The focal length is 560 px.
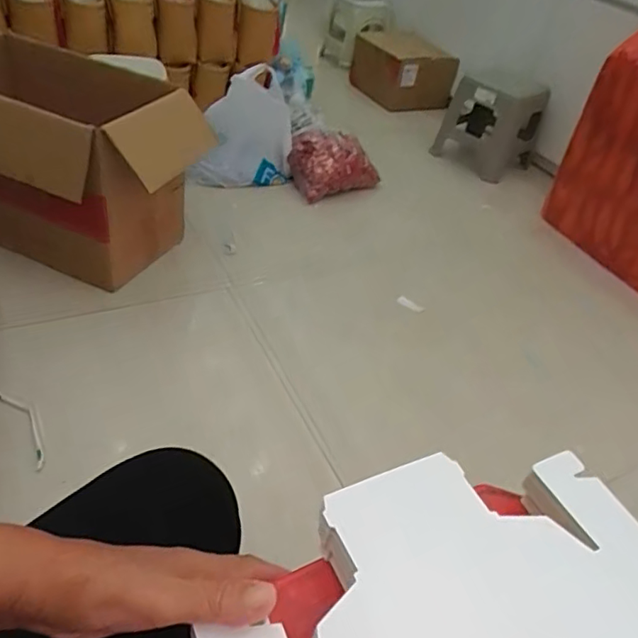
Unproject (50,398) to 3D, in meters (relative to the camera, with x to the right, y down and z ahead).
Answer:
(-0.601, 0.179, 1.250)

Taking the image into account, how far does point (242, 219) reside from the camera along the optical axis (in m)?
1.619

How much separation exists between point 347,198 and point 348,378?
66.5 cm

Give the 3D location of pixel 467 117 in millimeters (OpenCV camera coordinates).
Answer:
(551, -748, 2071)

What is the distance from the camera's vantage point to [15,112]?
108.6 cm

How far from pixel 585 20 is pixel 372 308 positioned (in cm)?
123.6

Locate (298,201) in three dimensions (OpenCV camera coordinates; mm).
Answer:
(-65, -363, 1727)

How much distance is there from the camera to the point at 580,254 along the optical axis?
172.1 centimetres

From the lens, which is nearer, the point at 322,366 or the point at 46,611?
the point at 46,611

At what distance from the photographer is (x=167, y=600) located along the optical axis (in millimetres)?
313

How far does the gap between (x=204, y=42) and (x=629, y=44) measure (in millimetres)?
1258

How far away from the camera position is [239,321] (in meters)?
1.417

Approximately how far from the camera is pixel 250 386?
55.89 inches

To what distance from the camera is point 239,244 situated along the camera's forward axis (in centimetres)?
155.4

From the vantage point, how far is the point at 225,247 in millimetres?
1505

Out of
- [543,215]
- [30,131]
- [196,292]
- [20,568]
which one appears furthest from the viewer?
[543,215]

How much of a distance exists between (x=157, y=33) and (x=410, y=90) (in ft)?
3.434

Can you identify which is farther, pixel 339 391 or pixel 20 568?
pixel 339 391

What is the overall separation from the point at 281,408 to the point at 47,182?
30.00 inches

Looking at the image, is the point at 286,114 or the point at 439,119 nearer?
the point at 286,114

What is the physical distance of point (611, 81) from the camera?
151.8cm

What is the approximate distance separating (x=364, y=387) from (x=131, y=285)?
635mm

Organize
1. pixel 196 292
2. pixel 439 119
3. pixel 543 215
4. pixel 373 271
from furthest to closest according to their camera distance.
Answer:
pixel 439 119 > pixel 543 215 > pixel 373 271 > pixel 196 292
